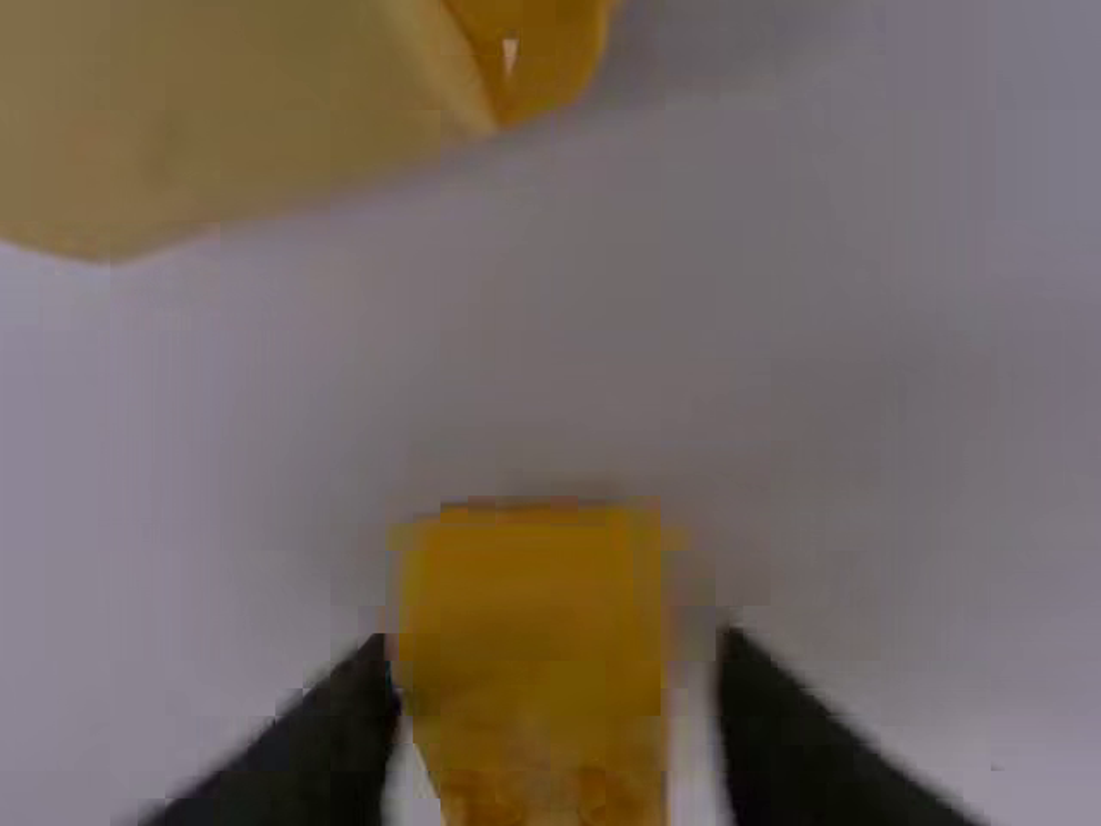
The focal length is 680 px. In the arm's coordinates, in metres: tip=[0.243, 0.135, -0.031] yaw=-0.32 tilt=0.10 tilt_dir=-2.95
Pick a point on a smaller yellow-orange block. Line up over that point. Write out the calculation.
Smaller yellow-orange block: at (537, 610)
Going straight down, the gripper lands at: (557, 668)
Offset right in the image ≈ -0.001 m
Offset up in the image ≈ 0.022 m
Image right, in the arm's axes = (cos(yaw), sin(yaw)) = (cos(-0.32), sin(-0.32)) = (0.949, -0.315)
Image up, in the arm's axes = (-sin(yaw), cos(yaw)) = (0.315, 0.949)
Move = offset right * image right + offset up * image up = -0.001 * (0.949, -0.315) + 0.022 * (0.315, 0.949) = (0.006, 0.021) m
Target = tip + move = (0.243, 0.135) + (0.006, 0.021) = (0.249, 0.156) m
Length of the move = sqrt(0.006^2 + 0.021^2) = 0.022 m
Lined up to begin with (within 0.02 m)? 0.022 >= 0.02, so no
